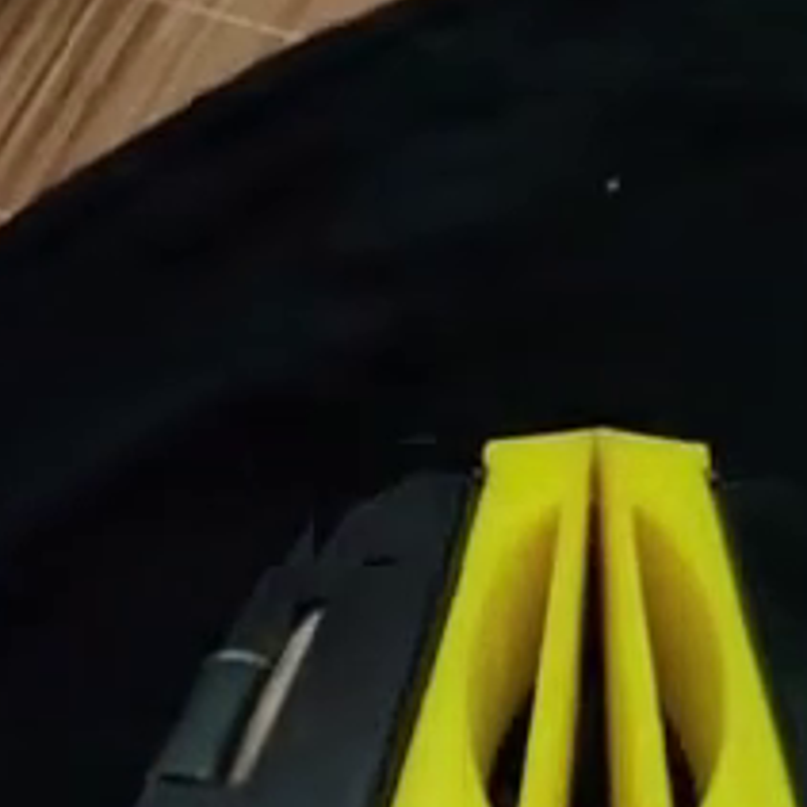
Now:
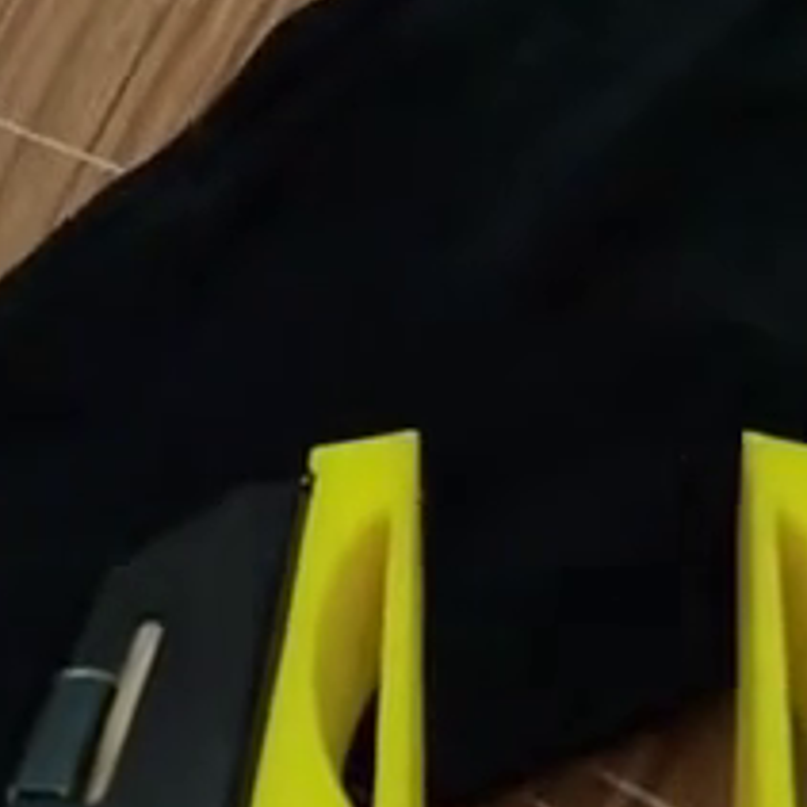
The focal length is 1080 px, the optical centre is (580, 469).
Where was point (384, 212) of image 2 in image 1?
[11, 509]
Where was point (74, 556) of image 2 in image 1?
out of view
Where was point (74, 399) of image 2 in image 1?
out of view
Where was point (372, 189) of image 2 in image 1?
[3, 483]
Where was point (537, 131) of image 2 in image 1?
[146, 436]
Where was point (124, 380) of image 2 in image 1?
out of view
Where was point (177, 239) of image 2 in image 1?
out of view
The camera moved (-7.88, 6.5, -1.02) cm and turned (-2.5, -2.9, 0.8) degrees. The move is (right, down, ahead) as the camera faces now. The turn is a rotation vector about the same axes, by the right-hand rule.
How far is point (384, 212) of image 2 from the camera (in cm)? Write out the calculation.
Match in image 1: (11, 509)
Lens distortion: too large to triangulate
Estimated depth ~ 26.3 cm
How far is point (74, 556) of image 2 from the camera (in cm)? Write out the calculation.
Match in image 1: out of view, so can't triangulate
Estimated depth ~ 27.5 cm
